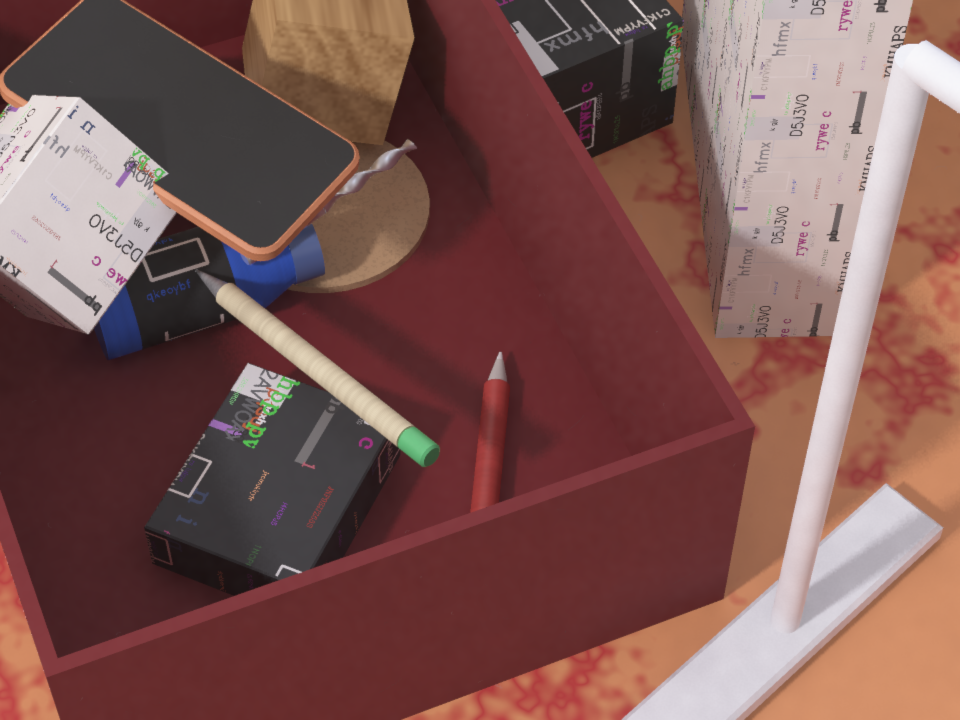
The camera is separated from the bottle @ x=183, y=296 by 0.90 meters.
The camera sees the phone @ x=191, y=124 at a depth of 0.87 meters.
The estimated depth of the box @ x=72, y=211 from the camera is 0.84 meters.
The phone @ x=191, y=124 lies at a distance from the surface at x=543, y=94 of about 0.15 meters.
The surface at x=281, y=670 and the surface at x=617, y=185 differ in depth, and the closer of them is the surface at x=281, y=670.
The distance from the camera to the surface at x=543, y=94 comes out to 0.85 meters.
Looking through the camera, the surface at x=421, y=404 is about 0.90 meters away.
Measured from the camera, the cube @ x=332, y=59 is 0.93 meters away.
